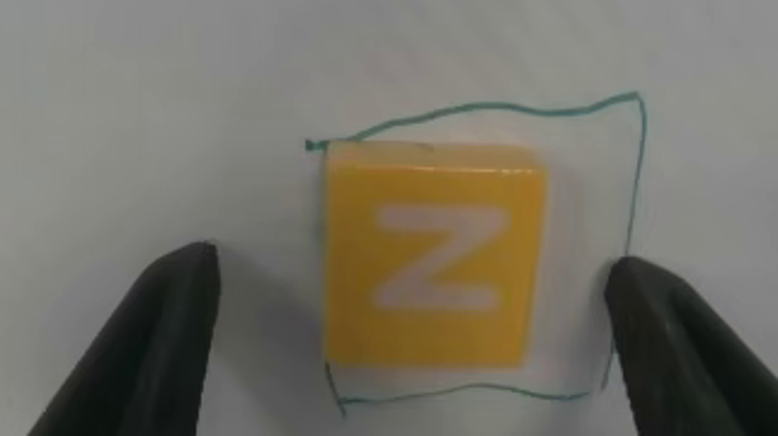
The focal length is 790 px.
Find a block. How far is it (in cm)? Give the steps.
Location: (435, 207)
Edge pixels: (435, 144), (435, 366)
Size in the image = 366 - 144 = 222 px
Physical size ≈ 3.4 cm
Distance = focal length · physical size / size in the image = 790 · 3.4 / 222 = 12.1 cm
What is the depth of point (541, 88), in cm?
11.6
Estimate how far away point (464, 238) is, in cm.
11.4
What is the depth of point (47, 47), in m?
0.112
